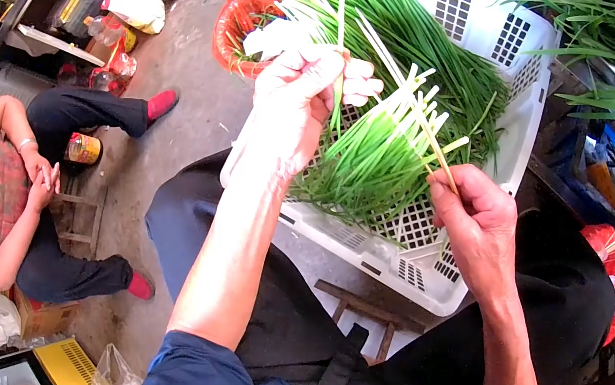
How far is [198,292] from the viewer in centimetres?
27.6

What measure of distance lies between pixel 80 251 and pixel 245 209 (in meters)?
1.16

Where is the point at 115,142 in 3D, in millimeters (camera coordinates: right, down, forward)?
(-742, -222, 1008)

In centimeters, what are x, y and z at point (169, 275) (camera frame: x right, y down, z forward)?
(-16.3, 9.4, 32.0)

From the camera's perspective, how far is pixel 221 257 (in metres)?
0.28

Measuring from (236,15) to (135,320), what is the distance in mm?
1007

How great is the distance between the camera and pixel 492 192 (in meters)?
0.21

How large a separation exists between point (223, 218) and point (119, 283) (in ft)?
2.66

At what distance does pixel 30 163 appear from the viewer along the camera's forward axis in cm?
53.7

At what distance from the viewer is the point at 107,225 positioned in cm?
98.5

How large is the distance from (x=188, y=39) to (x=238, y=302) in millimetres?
1025

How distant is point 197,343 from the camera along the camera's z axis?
266 mm

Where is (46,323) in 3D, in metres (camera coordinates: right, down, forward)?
(-1.050, 0.480, 0.786)

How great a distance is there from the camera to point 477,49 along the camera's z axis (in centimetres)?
45.8

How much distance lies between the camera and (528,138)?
0.30m

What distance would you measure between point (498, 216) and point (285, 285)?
0.921 ft

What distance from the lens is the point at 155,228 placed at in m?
0.32
